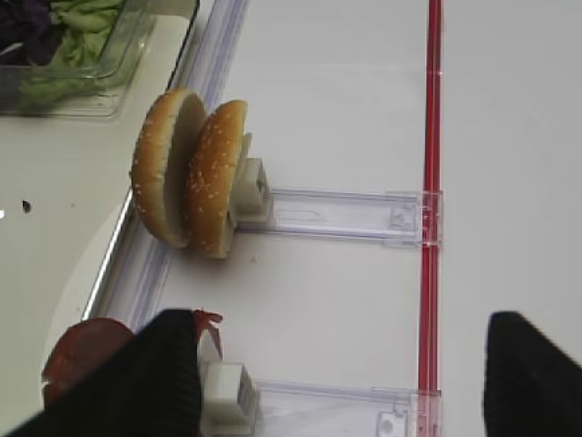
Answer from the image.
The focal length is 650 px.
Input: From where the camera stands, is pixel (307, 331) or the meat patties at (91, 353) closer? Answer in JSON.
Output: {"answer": "meat patties at (91, 353)"}
